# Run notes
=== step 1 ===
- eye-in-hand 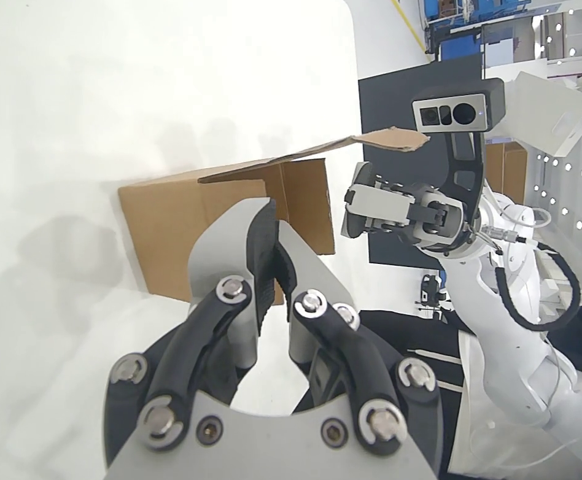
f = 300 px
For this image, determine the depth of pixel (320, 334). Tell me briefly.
I'd estimate 7.7 centimetres.
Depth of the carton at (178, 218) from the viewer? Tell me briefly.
Its depth is about 16.7 centimetres.
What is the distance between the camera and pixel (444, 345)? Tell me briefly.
About 72.7 centimetres from the camera.
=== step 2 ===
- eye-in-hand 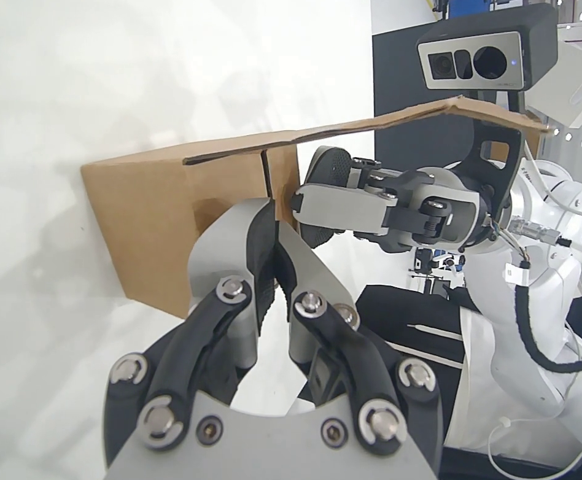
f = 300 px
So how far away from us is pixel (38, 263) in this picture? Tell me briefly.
I'd say 13.0 centimetres.
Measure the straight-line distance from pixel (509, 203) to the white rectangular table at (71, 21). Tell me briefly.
28.8 centimetres
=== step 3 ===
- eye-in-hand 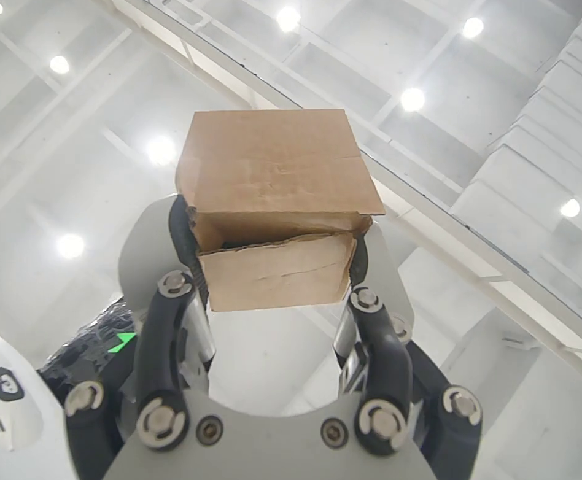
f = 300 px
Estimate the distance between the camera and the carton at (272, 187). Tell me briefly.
The camera is 11.4 centimetres from the carton at (272, 187).
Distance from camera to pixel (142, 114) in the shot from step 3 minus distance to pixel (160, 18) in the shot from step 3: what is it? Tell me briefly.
Looks like 80.5 centimetres.
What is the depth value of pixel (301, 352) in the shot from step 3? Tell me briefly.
Roughly 610.7 centimetres from the viewpoint.
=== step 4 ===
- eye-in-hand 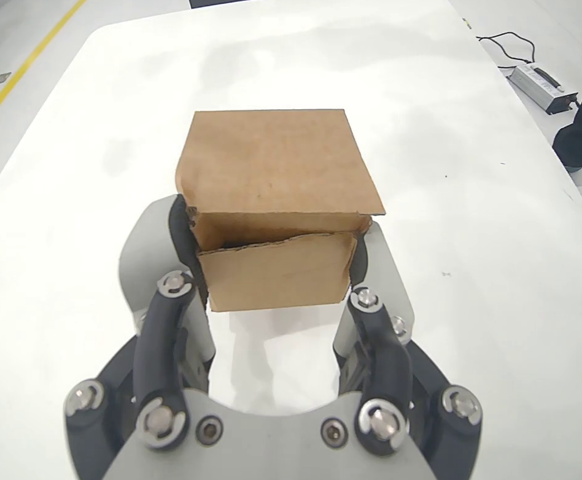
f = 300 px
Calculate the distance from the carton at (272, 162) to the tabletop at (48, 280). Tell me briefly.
Roughly 25.5 centimetres in a straight line.
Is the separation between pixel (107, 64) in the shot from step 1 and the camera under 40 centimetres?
Yes.
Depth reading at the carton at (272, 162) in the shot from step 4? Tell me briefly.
Roughly 12.2 centimetres from the viewpoint.
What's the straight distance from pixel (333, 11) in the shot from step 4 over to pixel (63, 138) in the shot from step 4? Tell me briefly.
That's roughly 42.3 centimetres.
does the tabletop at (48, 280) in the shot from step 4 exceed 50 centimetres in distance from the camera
No.
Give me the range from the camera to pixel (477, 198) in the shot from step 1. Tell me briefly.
I'd say 28.3 centimetres.
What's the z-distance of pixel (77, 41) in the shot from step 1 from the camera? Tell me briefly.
Its depth is about 16.0 centimetres.
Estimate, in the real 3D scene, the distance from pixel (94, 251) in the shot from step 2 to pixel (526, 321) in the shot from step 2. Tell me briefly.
About 25.8 centimetres apart.
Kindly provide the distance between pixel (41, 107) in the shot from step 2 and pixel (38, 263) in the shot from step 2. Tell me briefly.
That's roughly 7.4 centimetres.
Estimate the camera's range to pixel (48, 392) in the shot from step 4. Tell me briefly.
That's 20.2 centimetres.
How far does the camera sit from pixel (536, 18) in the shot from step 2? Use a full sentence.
The camera is 12.9 centimetres from pixel (536, 18) in the shot from step 2.
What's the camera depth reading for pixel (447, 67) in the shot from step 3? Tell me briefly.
That's 592.0 centimetres.
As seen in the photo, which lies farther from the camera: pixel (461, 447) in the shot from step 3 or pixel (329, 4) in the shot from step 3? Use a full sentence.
The farther one is pixel (329, 4) in the shot from step 3.
